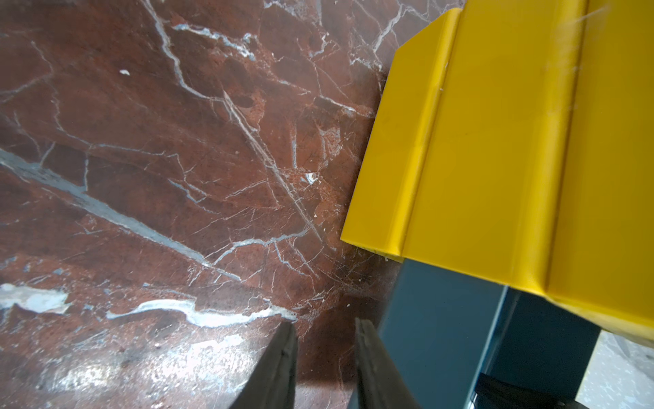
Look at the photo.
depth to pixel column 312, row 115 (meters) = 0.210
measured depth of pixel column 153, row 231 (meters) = 0.150
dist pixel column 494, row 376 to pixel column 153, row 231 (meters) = 0.338
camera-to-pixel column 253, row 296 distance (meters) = 0.182
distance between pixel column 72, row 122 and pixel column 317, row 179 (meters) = 0.161
